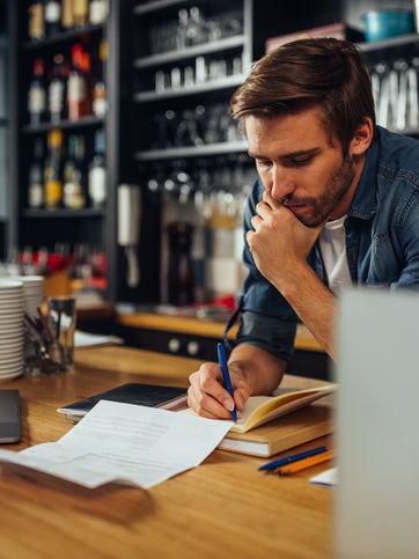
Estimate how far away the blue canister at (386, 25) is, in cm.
275.0
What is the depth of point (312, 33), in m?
2.865
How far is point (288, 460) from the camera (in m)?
0.937
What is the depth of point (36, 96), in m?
4.199
